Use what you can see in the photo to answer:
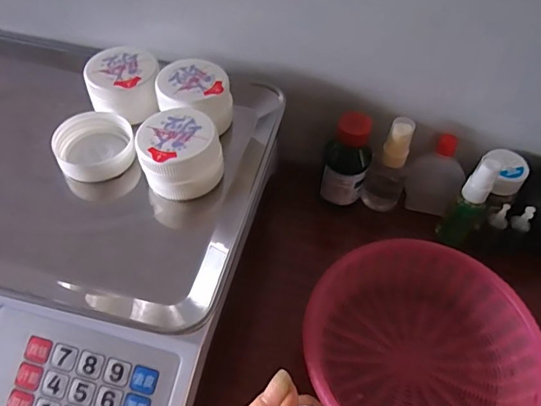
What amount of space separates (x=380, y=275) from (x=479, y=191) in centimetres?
10.9

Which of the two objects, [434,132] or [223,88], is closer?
[223,88]

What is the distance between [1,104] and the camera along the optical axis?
405 mm

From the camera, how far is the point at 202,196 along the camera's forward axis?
0.35 m

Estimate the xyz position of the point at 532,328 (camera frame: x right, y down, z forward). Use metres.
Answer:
(0.193, 0.092, 0.342)

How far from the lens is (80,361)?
29.7cm

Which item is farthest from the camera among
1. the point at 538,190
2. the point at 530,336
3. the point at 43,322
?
the point at 538,190

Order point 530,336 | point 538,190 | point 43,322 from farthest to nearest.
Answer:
1. point 538,190
2. point 530,336
3. point 43,322

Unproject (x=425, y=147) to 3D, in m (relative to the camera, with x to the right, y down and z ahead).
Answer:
(0.148, -0.053, 0.443)

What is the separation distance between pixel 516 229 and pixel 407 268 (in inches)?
4.06

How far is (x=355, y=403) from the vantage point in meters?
0.35

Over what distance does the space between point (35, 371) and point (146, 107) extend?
0.20 m

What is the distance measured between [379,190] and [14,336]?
327 mm

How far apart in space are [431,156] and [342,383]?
0.736 feet

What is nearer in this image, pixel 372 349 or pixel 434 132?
pixel 372 349

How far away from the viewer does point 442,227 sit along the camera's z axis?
436 millimetres

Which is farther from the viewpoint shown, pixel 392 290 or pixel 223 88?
pixel 392 290

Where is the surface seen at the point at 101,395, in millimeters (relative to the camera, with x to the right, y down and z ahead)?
(-106, 121, 291)

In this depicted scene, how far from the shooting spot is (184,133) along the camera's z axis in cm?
32.8

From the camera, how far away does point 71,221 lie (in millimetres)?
339

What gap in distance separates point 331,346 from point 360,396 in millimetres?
42

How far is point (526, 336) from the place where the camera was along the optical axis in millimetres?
344

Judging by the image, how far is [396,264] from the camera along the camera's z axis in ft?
1.31
